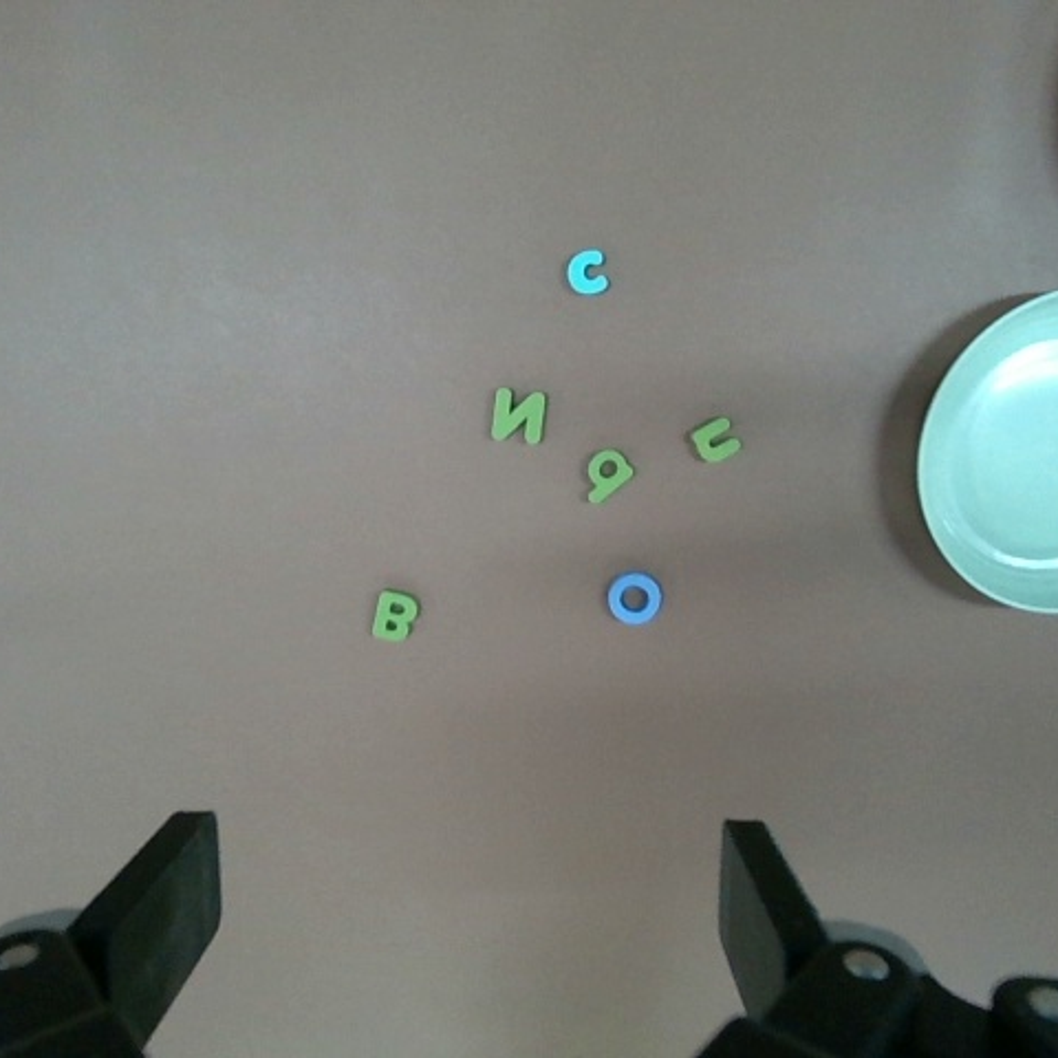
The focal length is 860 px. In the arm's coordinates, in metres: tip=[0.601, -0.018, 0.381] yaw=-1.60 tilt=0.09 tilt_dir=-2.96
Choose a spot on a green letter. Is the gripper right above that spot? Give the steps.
Green letter: pixel (397, 607)
Where the gripper would land: (497, 533)
Offset right in the picture ≈ -0.065 m
Offset up in the picture ≈ -0.046 m
Picture right, in the arm's axes = (cos(yaw), sin(yaw)) = (cos(-1.60), sin(-1.60)) = (-0.029, -1.000)
Picture up, in the arm's axes = (-sin(yaw), cos(yaw)) = (1.000, -0.029)
Move = offset right × picture right + offset up × picture up = -0.065 × (-0.029, -1.000) + (-0.046) × (1.000, -0.029) = (-0.044, 0.066) m
Target = tip + move = (0.601, -0.018) + (-0.044, 0.066) = (0.557, 0.048) m
Distance to move = √((-0.044)² + 0.066²) = 0.079 m
Lined up (within 0.02 m)? 0.079 ≥ 0.02, so no
